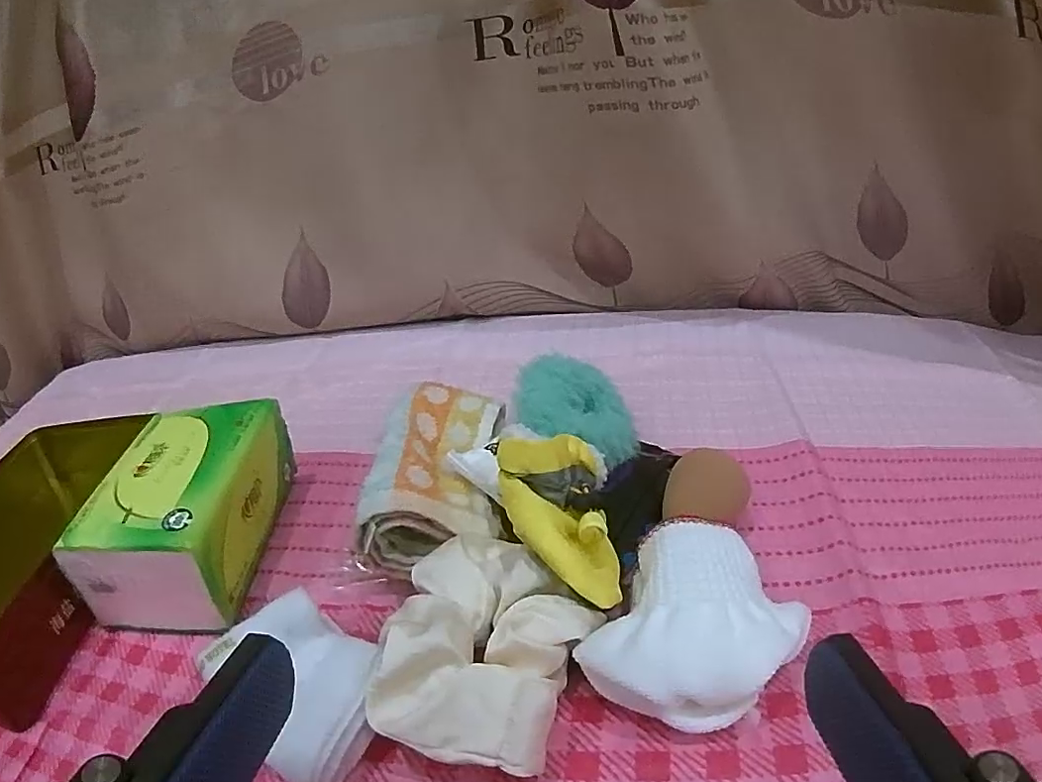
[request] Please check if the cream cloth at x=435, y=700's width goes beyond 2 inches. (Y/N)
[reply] Y
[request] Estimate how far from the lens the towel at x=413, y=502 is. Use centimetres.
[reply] 25 centimetres
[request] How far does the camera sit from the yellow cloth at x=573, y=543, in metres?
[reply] 0.23 metres
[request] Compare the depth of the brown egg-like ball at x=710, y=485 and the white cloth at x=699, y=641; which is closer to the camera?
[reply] the white cloth
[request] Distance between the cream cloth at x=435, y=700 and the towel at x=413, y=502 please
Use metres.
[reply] 0.09 metres
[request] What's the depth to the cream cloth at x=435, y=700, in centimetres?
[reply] 19 centimetres
